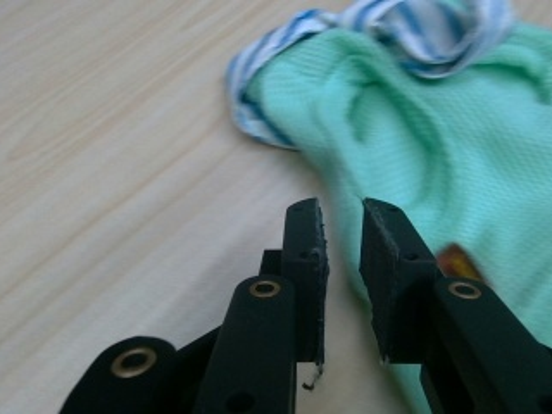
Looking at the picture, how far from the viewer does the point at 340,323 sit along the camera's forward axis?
130 millimetres

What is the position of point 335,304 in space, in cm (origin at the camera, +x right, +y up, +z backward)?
(2.1, -3.5, -13.3)

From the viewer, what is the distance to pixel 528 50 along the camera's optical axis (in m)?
0.154

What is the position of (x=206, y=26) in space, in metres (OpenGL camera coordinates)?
(-0.035, 0.092, -0.194)

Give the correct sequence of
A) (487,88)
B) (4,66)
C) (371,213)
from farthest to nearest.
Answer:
(4,66) → (487,88) → (371,213)

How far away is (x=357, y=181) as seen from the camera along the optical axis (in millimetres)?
131

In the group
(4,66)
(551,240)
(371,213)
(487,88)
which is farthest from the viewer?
(4,66)

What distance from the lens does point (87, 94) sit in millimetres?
181

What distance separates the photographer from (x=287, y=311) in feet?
0.211

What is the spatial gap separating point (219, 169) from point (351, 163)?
5.6cm

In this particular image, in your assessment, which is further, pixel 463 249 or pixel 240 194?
pixel 240 194

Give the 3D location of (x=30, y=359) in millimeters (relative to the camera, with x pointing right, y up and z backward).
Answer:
(-83, -52, -134)

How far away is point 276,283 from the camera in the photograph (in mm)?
73

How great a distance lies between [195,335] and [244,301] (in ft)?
0.241

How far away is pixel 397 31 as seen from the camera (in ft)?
0.499

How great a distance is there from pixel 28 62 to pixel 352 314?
0.629ft

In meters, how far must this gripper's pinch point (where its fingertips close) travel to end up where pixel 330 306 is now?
0.034

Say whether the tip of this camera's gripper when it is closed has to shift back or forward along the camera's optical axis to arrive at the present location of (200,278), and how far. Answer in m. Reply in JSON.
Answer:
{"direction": "forward", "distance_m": 0.028}

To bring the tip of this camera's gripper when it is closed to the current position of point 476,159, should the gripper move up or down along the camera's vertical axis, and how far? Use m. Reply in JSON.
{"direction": "up", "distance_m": 0.026}

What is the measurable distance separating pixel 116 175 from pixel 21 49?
94mm

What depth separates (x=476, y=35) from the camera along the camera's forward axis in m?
0.149

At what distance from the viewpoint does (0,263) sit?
0.489 feet

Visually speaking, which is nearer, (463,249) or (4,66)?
(463,249)

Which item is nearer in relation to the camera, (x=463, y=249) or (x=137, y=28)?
(x=463, y=249)

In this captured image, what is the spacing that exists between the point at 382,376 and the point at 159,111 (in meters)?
0.142

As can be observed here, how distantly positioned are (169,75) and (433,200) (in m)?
0.133

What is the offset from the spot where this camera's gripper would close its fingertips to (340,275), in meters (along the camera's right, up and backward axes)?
(0.003, -0.016, -0.016)
